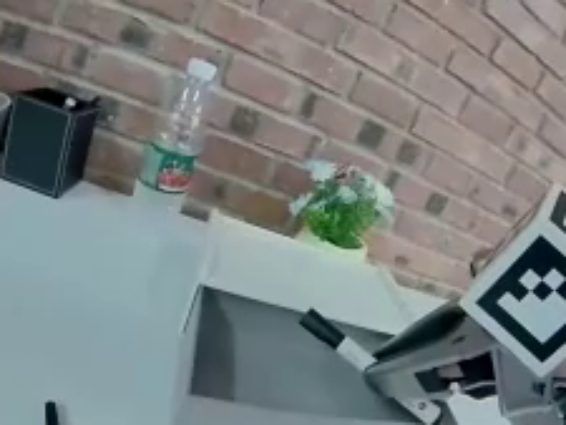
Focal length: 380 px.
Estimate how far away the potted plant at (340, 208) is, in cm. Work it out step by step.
Physical span ~ 10.6 cm
Endpoints: (306, 194), (376, 223)
Span in pixels = sqrt((376 - 306)**2 + (223 - 194)**2) = 76 px
Depth = focal length * physical span / span in pixels = 380 * 10.6 / 76 = 53.0 cm
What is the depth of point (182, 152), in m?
0.44
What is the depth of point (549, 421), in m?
0.22
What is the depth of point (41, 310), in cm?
27.8
